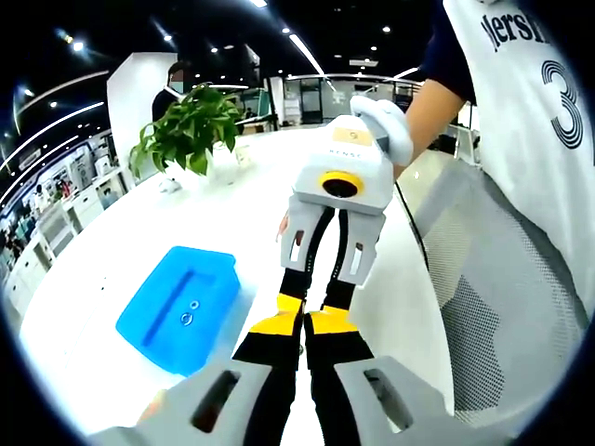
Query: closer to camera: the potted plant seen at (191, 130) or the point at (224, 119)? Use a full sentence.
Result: Weighing the potted plant seen at (191, 130) against the point at (224, 119) for camera distance, the nearer is the potted plant seen at (191, 130).
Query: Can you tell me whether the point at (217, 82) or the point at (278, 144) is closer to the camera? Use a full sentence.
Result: Of the point at (278, 144) and the point at (217, 82), the one nearer the lens is the point at (278, 144).
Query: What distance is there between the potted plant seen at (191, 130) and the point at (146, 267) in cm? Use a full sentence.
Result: Going straight from the potted plant seen at (191, 130) to the point at (146, 267) covers 34.0 cm.
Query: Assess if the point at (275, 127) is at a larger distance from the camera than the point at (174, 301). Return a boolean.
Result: true
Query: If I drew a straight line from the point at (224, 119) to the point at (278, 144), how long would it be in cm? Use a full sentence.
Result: Taking depth into account, the point at (224, 119) and the point at (278, 144) are 62.2 cm apart.
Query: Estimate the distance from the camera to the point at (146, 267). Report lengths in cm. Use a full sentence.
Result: Along the camera's viewing axis, the point at (146, 267) is 29.0 cm out.
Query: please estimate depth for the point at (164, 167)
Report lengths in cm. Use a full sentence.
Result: In this image, the depth of the point at (164, 167) is roughly 51.9 cm.
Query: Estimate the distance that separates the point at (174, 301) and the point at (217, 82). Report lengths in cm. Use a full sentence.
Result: The 3D distance between the point at (174, 301) and the point at (217, 82) comes to 601.8 cm.
